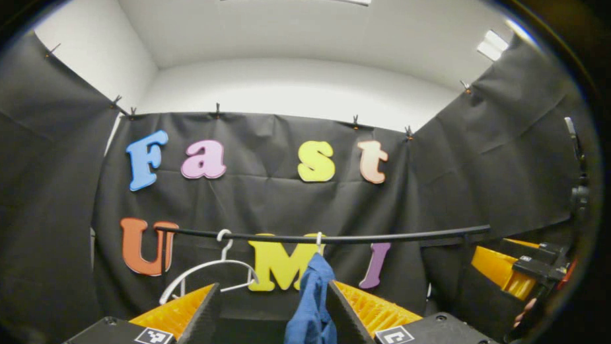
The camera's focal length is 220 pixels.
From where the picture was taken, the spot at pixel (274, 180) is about 92 cm away.
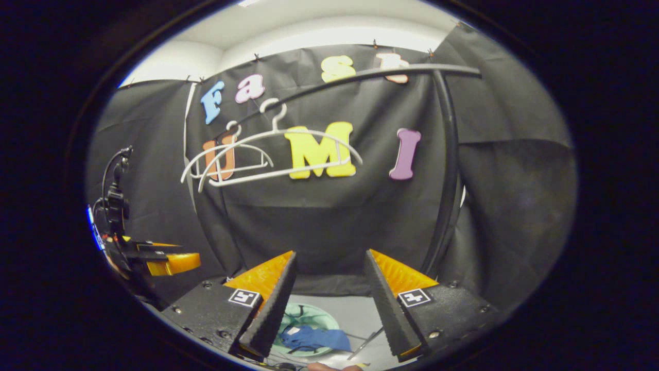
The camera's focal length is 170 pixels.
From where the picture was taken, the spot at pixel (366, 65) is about 66 cm away.
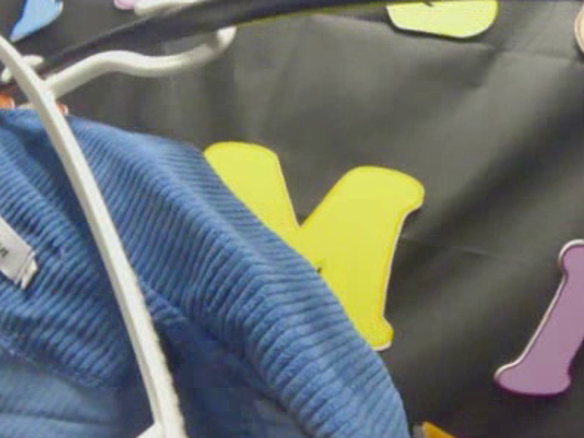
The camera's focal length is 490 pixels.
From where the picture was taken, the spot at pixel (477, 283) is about 64 cm away.
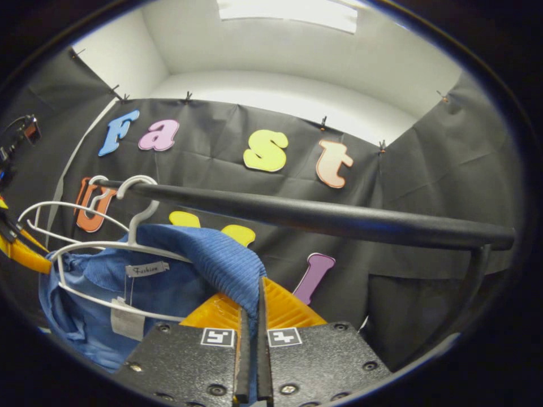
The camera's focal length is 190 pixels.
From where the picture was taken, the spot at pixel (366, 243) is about 71 cm away.
